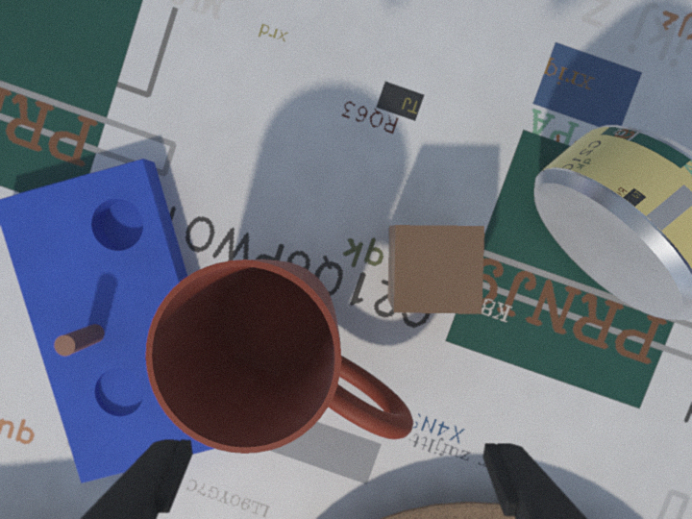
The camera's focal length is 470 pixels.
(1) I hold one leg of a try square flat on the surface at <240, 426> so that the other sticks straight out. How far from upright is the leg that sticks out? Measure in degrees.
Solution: 87
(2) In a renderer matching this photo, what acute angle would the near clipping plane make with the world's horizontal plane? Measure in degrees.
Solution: 4
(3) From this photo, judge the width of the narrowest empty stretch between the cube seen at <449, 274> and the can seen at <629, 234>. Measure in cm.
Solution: 3.0
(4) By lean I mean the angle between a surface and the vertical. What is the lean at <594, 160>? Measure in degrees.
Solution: 30
